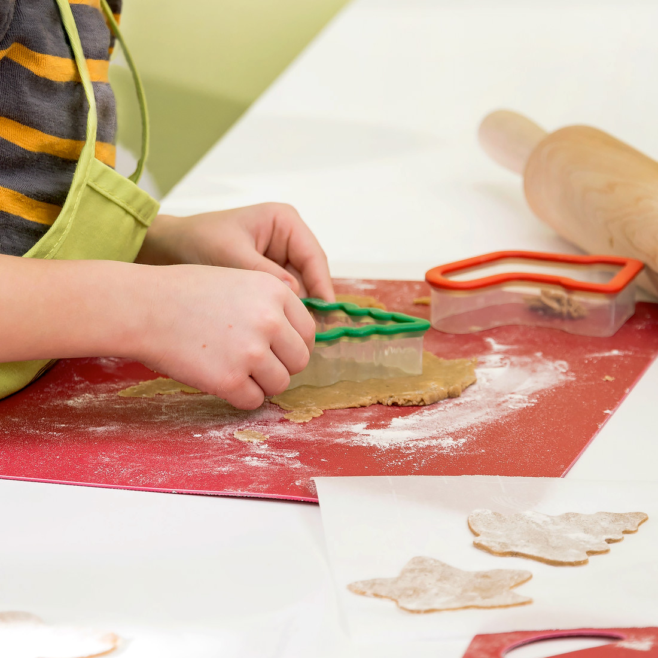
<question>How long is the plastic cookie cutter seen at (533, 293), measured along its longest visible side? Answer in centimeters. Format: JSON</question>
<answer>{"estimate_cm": 11.0}</answer>
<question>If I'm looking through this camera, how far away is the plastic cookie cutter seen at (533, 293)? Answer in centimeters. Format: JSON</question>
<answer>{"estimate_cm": 66.8}</answer>
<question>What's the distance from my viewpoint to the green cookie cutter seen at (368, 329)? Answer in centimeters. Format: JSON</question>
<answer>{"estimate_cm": 56.6}</answer>
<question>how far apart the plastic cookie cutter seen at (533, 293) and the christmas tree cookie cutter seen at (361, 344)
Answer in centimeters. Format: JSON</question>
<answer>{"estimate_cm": 13.9}</answer>
